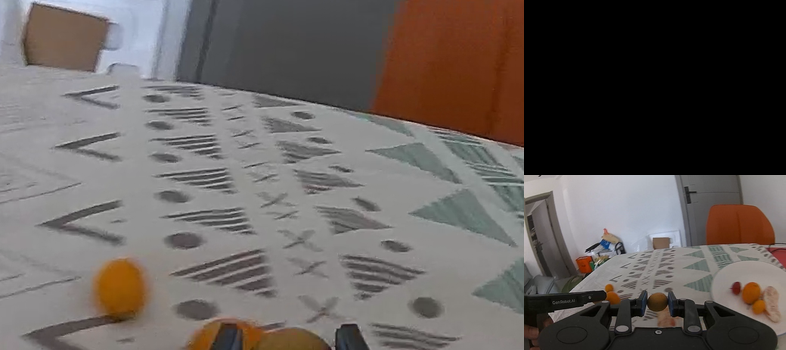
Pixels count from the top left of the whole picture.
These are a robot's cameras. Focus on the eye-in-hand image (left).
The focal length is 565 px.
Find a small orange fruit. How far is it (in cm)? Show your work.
Pixel: (119, 285)
Edges: (114, 259), (125, 320)
Apparent span = √((125 − 114)² + (320 − 259)²) = 62 px
Physical span ≈ 2.6 cm
Depth = focal length × physical span / apparent span = 565 × 2.6 / 62 = 23.7 cm
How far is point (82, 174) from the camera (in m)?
0.319
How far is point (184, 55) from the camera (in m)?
1.654
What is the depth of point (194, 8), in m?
1.581
